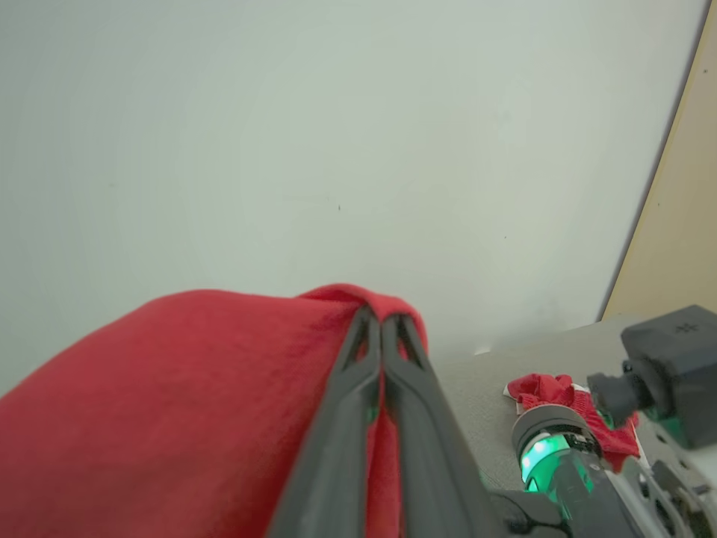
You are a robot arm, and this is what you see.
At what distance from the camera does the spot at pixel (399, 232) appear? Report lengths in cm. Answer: Close to 82.2 cm.
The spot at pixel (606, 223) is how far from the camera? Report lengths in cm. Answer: Looks like 135.4 cm.
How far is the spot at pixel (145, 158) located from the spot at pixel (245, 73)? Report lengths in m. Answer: Close to 0.195 m.
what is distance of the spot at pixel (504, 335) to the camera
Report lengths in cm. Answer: 120.3 cm, roughly.
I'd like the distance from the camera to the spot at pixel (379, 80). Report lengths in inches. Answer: About 27.1 in.
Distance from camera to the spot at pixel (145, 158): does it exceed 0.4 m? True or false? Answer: True.
